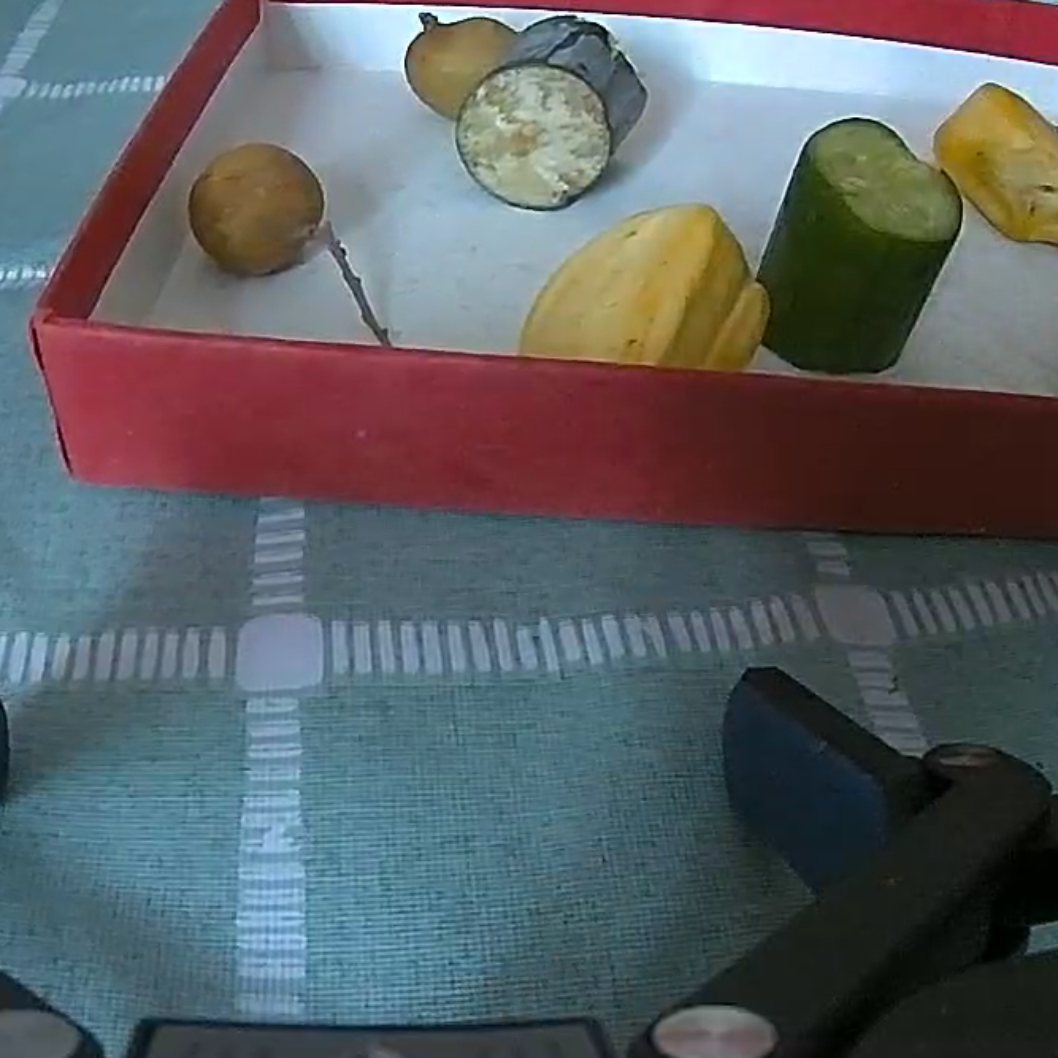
The real-world distance between the small brown fruit seen at (253, 207) and the red box seen at (279, 406) is approximately 67 mm.
A gripper closing on the small brown fruit seen at (253, 207) needs an opening of about 27 mm.
Of the small brown fruit seen at (253, 207) and the red box seen at (279, 406), the more distant from the viewpoint is the small brown fruit.
